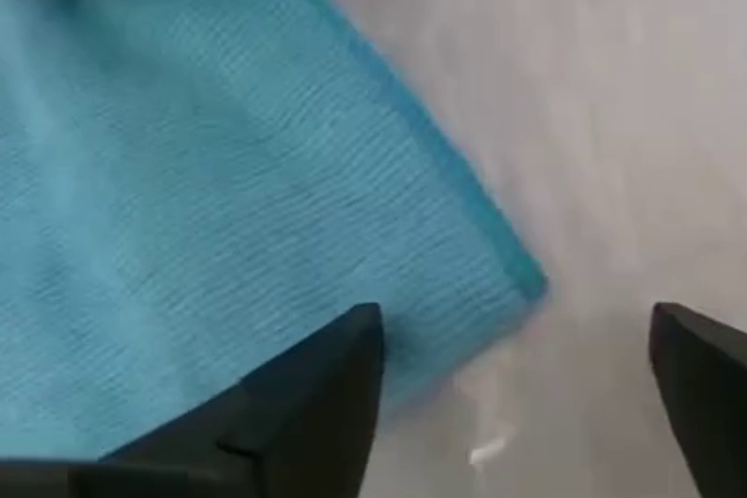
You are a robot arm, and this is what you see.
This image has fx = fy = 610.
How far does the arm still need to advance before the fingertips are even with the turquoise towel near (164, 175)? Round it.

roughly 3 cm

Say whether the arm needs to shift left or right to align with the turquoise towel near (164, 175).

left

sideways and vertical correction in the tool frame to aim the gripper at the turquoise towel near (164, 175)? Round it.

left by 8 cm, then up by 2 cm

